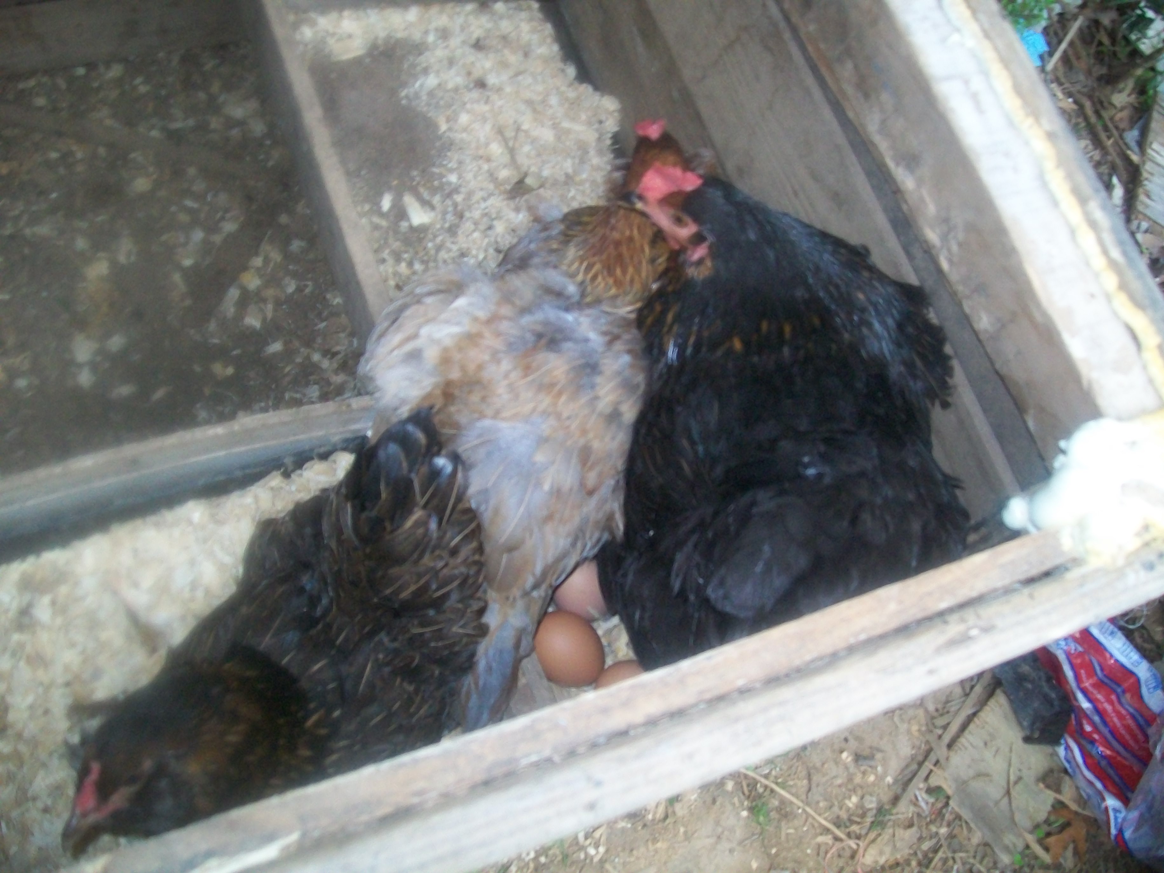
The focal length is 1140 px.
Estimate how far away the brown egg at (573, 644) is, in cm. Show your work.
Opposite edges: (568, 611), (568, 687)
Physical size ≈ 5.1 cm
Size in pixels = 687 − 611 = 76 px
Distance = focal length × physical size / size in pixels = 1140 × 5.1 / 76 = 76.5 cm
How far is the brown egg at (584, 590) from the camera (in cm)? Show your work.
Opposite edges: (587, 561), (602, 619)
Physical size ≈ 4.3 cm
Size in pixels = √((602 − 587)² + (619 − 561)²) = 60 px
Distance = focal length × physical size / size in pixels = 1140 × 4.3 / 60 = 81.7 cm
